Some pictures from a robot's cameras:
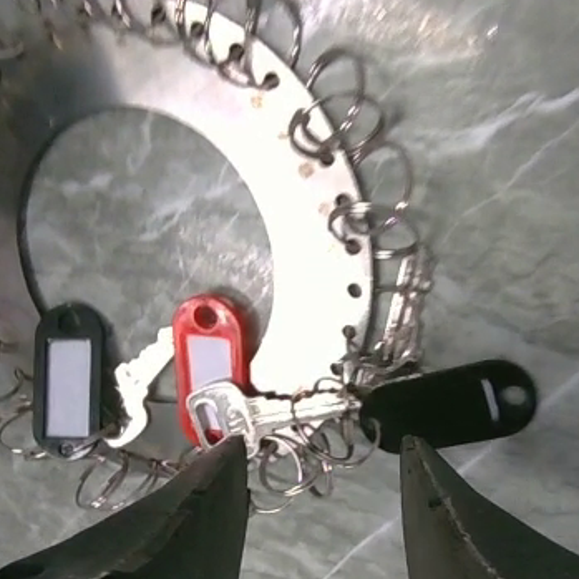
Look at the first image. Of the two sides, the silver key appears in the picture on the left.
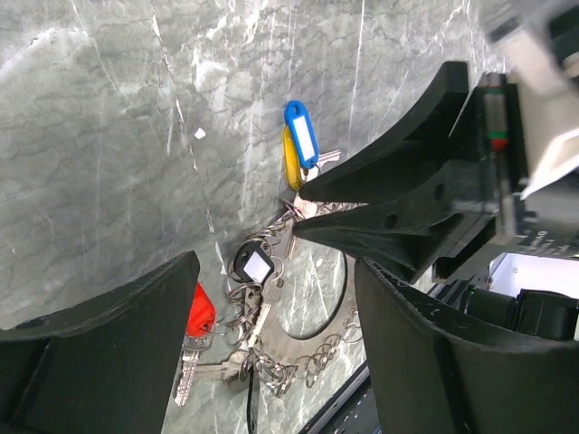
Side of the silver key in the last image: left.
